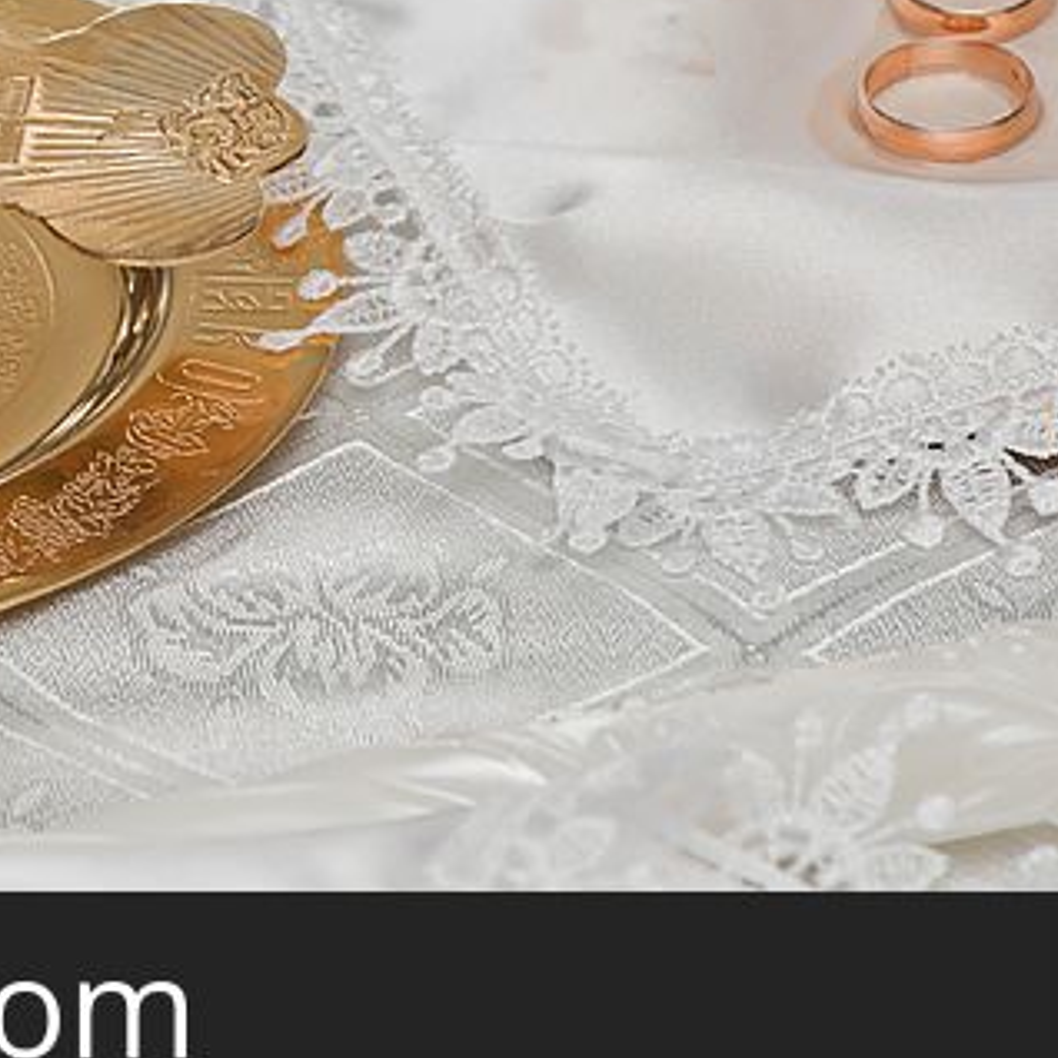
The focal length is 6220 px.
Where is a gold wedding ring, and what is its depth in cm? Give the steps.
Pixel: (949, 134)
Opposite edges: (860, 101), (1039, 101)
Size in the image = 1039 − 860 = 179 px
Actual size ≈ 2.2 cm
Distance = focal length × actual size / size in the image = 6220 × 2.2 / 179 = 76.4 cm
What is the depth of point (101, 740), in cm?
70.0
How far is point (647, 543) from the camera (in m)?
0.721
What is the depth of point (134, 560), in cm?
71.7
